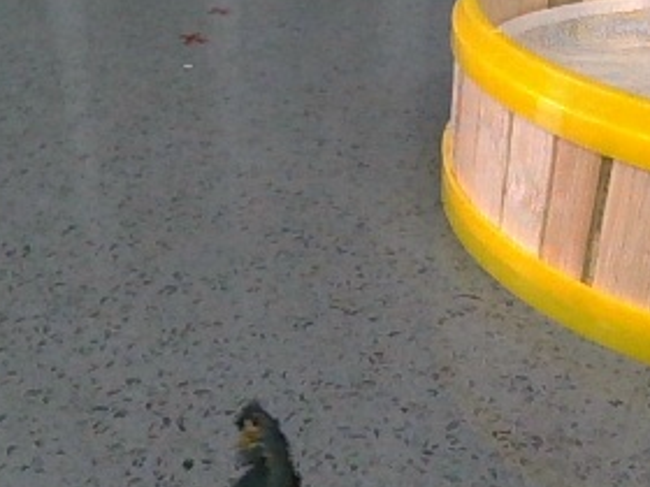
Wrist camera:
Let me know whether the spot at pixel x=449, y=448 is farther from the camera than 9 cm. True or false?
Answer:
true
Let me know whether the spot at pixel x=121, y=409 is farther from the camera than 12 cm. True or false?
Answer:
true
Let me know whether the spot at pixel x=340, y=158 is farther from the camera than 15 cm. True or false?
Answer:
true
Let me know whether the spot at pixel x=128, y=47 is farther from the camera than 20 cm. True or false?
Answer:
true
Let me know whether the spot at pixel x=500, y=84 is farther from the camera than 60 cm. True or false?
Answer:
false
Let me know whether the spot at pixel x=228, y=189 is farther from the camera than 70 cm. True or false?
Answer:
false
